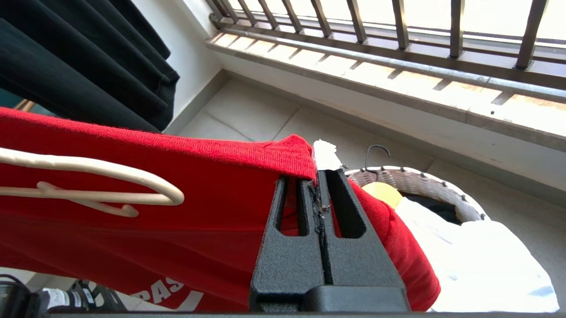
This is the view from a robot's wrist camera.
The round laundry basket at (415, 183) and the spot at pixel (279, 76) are 77.8 centimetres apart.
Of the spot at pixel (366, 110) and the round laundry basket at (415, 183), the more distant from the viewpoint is the spot at pixel (366, 110).
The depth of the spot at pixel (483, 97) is 62.6 centimetres.
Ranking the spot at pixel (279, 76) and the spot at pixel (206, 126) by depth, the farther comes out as the spot at pixel (206, 126).
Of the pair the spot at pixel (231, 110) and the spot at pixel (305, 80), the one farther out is the spot at pixel (231, 110).
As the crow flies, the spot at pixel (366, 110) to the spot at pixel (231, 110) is 77.8 centimetres.
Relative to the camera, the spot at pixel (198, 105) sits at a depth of 157.1 centimetres.
